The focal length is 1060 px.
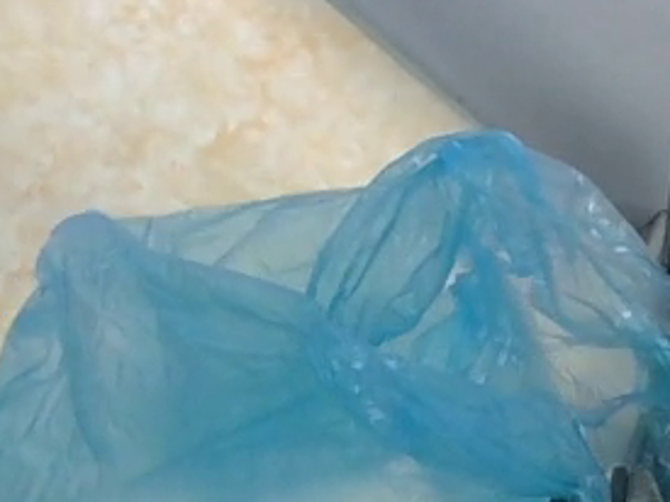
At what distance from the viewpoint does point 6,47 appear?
605mm

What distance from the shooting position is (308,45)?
0.703m

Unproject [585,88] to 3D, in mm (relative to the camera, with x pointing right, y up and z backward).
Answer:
(178, 117, -748)

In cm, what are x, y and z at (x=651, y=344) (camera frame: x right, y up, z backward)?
(5.3, -1.5, -17.1)

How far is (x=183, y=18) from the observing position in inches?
26.22

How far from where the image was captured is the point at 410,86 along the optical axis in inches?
28.58

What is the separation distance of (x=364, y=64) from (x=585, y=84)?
0.158 meters

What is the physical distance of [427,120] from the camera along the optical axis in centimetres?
71.7

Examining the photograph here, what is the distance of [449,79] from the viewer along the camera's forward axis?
0.771 m

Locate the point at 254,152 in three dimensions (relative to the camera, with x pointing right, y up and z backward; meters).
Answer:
(-0.042, 0.055, -0.640)

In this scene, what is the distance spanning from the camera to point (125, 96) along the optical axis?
621 mm

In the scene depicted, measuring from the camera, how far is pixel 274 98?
668mm

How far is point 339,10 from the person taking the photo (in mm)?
731
